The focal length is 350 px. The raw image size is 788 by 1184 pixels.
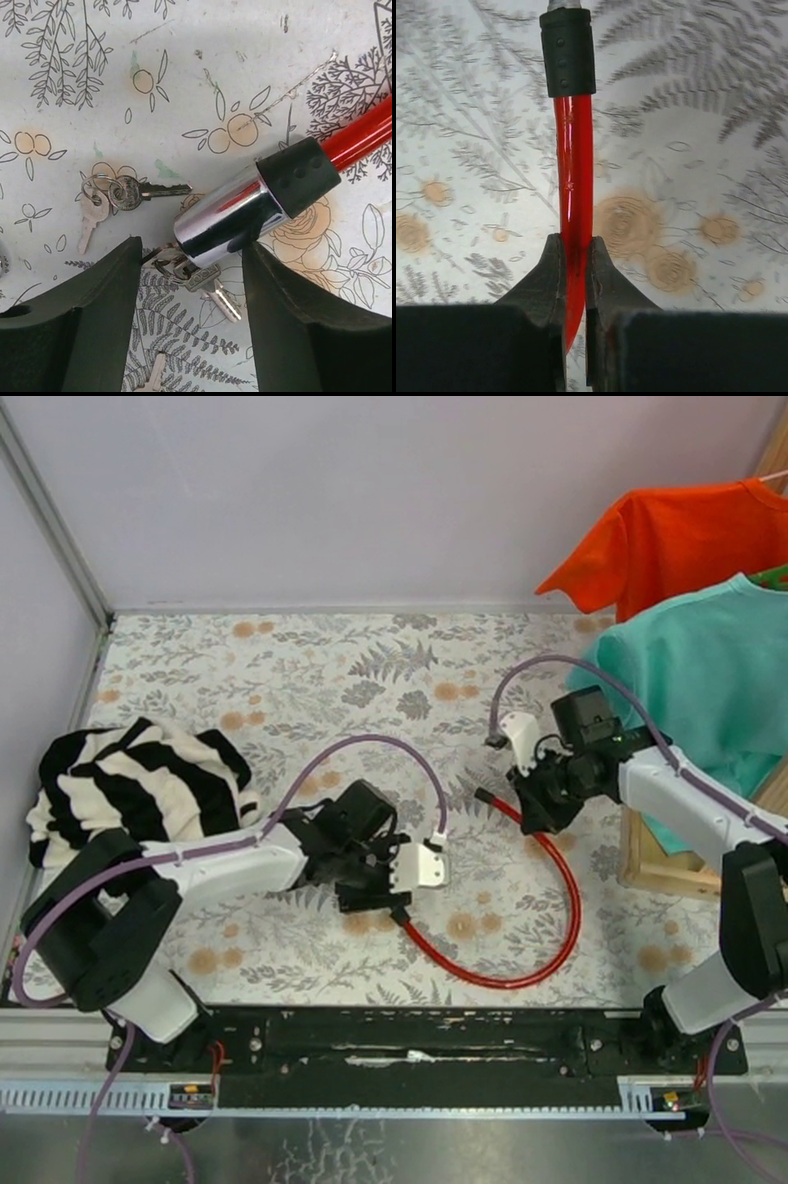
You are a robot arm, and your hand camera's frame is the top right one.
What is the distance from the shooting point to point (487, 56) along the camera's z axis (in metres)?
0.190

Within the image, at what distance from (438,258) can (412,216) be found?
3.3 cm

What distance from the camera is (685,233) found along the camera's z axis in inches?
8.27

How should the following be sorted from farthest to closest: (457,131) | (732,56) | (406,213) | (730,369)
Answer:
(406,213) → (457,131) → (732,56) → (730,369)

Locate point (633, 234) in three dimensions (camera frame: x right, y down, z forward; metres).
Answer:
(0.025, 0.023, 0.214)

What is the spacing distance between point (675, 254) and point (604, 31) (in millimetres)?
132

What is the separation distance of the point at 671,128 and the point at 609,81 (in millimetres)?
42

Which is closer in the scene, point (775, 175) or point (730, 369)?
point (730, 369)

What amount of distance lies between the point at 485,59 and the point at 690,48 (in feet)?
0.353

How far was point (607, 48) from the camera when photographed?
0.601ft

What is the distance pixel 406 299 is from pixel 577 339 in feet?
0.639

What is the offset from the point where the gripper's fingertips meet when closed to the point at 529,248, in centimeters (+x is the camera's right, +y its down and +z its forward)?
(-3.4, 1.4, 7.5)

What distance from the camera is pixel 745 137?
0.190 meters

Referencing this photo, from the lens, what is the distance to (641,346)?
0.105 feet

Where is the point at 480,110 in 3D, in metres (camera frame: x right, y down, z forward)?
(-0.064, -0.049, 0.200)

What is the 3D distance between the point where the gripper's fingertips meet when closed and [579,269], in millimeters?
47

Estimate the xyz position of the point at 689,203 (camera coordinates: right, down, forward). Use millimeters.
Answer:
(56, 5, 204)

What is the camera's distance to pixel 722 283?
0.218 metres

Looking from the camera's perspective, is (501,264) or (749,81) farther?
(501,264)

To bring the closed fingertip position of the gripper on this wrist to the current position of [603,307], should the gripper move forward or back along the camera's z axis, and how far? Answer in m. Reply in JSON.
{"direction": "back", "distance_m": 0.075}

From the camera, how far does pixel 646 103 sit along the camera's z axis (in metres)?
0.190

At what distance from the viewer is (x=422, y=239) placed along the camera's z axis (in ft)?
0.754

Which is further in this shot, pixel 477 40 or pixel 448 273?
pixel 448 273

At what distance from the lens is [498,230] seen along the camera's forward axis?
222 mm

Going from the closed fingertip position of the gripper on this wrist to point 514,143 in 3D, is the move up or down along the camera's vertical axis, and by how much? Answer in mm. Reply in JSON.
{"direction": "up", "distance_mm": 50}

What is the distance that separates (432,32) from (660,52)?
122mm

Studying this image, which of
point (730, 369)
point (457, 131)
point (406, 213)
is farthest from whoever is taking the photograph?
point (406, 213)
